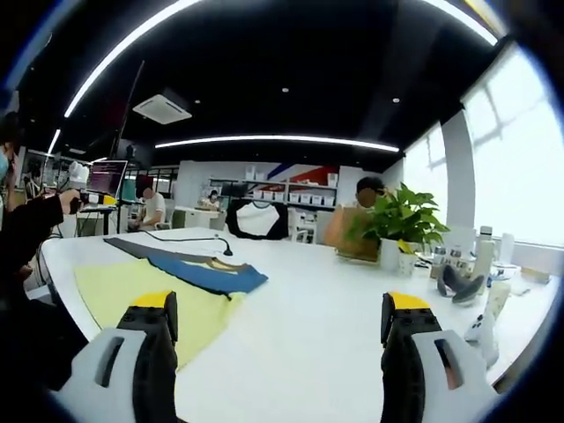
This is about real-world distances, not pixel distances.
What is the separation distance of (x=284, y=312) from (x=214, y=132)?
4.42m

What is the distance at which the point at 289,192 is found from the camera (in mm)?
5352

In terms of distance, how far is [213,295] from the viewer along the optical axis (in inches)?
13.13

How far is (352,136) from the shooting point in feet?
11.54

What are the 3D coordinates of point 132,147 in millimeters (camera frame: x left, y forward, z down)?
(1735, 1586, -744)

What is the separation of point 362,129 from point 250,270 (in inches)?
142.65

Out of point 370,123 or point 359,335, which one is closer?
point 359,335

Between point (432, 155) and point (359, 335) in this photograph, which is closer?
point (359, 335)

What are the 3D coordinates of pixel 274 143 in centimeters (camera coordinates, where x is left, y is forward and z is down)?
(15.5, 496.6, -188.9)

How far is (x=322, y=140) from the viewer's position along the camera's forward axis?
3.68m

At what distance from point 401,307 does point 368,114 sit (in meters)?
3.35

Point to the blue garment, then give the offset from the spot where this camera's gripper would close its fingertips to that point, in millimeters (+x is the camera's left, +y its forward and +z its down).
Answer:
(211, 271), offset (196, 330, 109)

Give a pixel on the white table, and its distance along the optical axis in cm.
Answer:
[335,326], 26.8 cm

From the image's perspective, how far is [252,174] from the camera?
5.61 m

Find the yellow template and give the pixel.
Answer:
(115, 286)

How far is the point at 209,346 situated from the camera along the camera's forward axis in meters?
0.18

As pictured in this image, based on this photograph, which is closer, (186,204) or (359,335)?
(359,335)

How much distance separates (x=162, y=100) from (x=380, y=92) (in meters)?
3.36

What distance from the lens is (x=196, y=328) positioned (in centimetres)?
21.7

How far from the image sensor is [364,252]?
83.1 cm
